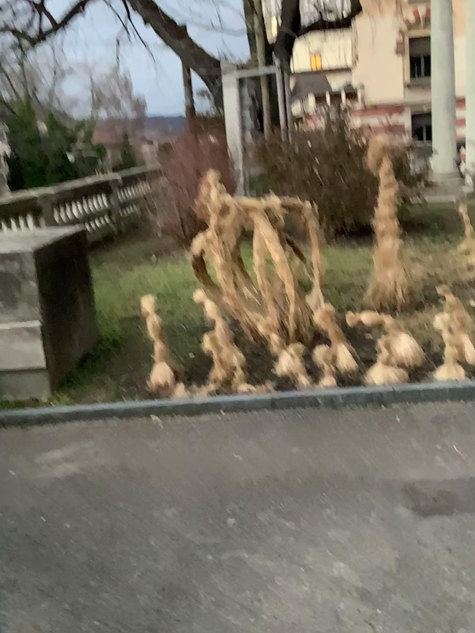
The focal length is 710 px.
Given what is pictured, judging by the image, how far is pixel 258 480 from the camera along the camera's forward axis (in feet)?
10.6

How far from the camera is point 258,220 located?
4.70 m

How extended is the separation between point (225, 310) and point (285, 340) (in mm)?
503

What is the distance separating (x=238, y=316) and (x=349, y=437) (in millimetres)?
1340

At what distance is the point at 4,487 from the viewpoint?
11.1 ft

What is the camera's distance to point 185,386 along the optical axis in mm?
4386

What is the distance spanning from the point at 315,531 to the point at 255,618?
0.55 metres

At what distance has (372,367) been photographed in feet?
13.5

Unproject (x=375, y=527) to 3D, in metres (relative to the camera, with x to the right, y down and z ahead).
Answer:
(0.53, 0.80, 2.76)

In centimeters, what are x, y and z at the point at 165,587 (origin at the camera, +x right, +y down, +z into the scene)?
(-25, 93, 250)

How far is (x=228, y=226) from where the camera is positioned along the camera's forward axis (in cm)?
480

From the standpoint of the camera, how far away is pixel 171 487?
324 centimetres

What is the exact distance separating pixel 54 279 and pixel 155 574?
7.76 feet

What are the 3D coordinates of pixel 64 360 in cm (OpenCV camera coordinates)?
(-113, 29, 468)

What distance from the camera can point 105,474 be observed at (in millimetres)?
3436

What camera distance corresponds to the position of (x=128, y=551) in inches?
108

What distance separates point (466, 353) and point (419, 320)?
1.49 ft
